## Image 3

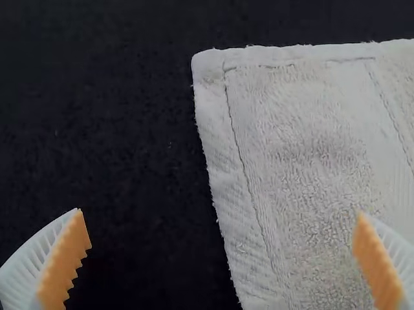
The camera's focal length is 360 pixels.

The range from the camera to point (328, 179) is one hundred twenty-nine millimetres.
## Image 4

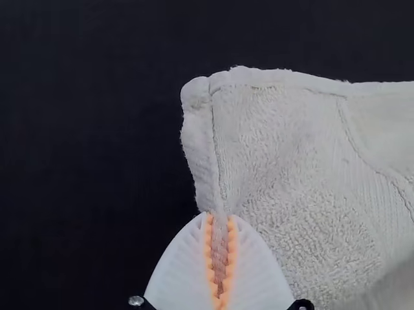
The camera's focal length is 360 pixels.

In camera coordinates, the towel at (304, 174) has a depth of one hundred fifty-three millimetres.
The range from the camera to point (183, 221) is one hundred eighty millimetres.
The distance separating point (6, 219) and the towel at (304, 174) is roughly one hundred sixty-three millimetres.
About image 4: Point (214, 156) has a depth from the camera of one hundred forty-eight millimetres.
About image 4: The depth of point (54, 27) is two hundred nineteen millimetres.
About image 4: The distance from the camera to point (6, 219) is one hundred sixty-seven millimetres.
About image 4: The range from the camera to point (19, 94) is one hundred ninety-six millimetres.
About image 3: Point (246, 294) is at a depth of one hundred fourteen millimetres.
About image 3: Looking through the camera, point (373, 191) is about one hundred twenty-eight millimetres away.
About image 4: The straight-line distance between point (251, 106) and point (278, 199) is forty-four millimetres.
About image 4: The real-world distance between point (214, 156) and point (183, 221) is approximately forty-nine millimetres.
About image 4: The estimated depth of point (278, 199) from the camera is one hundred forty-eight millimetres.
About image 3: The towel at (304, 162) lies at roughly one hundred thirty-one millimetres from the camera.
